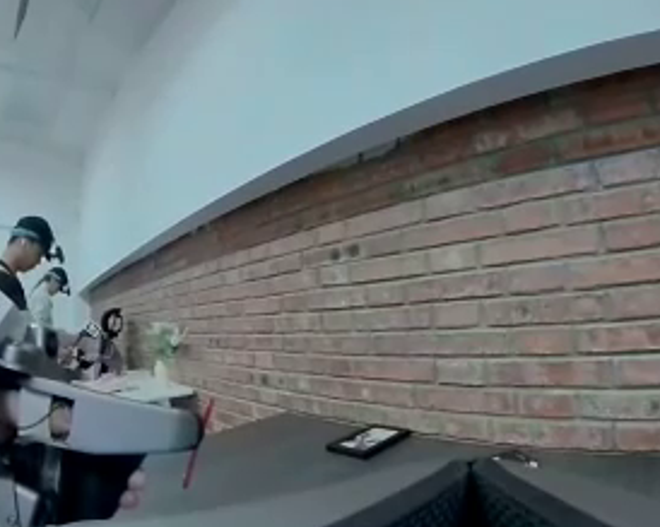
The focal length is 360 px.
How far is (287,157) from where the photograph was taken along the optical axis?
92.2 centimetres

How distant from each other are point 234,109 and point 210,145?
0.175 meters

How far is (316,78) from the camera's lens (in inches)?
34.03

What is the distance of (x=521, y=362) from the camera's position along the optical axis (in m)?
0.569

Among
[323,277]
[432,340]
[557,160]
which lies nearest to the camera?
[557,160]

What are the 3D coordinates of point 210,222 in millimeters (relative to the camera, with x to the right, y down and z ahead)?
(-487, -164, 1555)

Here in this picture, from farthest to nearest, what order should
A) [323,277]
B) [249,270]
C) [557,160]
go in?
[249,270], [323,277], [557,160]

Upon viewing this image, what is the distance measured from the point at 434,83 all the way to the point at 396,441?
2.339 feet

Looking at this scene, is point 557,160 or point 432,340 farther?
point 432,340

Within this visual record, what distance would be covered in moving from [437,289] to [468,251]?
10.6 centimetres

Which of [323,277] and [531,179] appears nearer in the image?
[531,179]

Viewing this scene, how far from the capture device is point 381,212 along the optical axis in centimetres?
84.9

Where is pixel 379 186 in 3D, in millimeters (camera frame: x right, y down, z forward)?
(111, -184, 861)

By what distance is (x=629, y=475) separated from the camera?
1.150 feet

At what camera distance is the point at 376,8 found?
732 millimetres

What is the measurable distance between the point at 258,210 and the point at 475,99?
0.841 metres

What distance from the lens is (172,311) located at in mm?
1884

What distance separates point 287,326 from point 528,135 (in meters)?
0.831

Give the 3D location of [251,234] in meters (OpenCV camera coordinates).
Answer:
(-0.265, -0.097, 1.290)

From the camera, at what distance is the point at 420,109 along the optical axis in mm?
646

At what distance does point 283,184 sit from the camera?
1.080 m

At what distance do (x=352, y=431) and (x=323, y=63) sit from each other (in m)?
0.875
